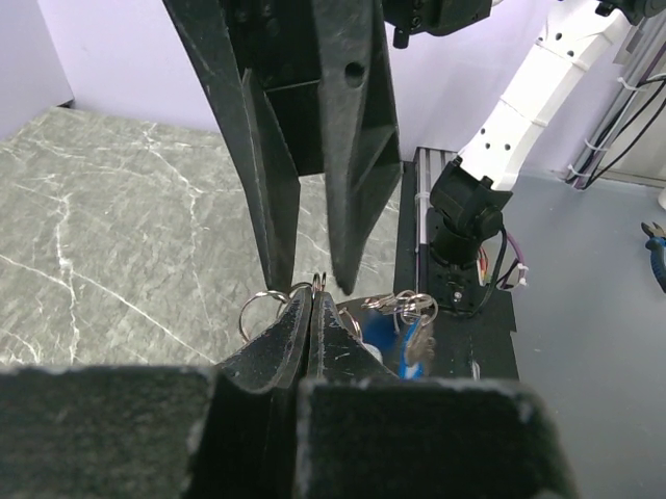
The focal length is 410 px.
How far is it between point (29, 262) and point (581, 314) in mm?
727

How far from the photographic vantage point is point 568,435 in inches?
16.61

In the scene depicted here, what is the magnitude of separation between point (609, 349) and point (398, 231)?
12.38 inches

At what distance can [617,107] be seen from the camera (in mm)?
656

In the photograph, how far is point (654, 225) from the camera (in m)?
0.67

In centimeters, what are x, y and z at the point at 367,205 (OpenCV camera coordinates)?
(1.6, -2.1, 17.9)

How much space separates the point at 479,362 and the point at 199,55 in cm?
44.1

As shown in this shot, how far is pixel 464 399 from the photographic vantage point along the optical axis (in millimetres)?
33

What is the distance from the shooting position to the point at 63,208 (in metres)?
0.60

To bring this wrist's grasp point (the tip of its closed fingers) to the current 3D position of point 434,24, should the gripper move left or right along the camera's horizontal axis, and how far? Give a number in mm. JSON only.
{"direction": "right", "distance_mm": 68}

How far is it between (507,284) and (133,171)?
0.61m

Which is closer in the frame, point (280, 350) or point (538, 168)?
point (280, 350)

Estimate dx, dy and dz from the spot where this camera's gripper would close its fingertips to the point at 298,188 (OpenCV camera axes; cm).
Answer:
(-1.0, -4.8, 4.4)

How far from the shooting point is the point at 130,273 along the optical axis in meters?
0.52

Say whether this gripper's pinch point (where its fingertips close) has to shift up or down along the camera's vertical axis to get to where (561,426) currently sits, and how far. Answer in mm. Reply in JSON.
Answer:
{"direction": "down", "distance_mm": 166}

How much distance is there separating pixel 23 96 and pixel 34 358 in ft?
1.80

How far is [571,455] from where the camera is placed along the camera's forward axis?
403 mm

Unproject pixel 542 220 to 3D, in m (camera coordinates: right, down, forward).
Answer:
(0.350, -0.052, 0.671)

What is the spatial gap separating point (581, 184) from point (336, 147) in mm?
761

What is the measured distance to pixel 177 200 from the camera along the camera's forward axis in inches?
24.95

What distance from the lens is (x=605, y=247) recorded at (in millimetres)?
635

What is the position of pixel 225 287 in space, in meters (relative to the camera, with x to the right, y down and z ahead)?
(-0.136, 0.045, 0.522)

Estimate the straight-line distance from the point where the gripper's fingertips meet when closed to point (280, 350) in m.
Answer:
0.06

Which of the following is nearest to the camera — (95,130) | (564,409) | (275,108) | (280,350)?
(280,350)

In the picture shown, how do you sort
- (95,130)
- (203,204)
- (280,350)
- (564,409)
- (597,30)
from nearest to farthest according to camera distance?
(280,350)
(597,30)
(564,409)
(203,204)
(95,130)

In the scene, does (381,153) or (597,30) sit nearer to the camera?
(381,153)
